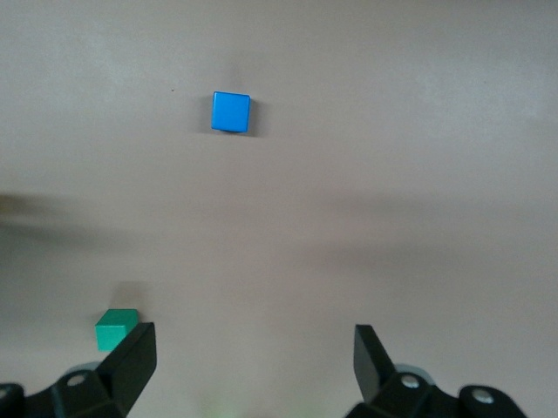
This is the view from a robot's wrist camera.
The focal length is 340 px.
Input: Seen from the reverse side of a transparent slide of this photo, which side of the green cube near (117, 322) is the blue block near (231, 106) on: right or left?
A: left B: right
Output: A
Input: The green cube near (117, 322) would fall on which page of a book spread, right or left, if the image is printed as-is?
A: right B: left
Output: B
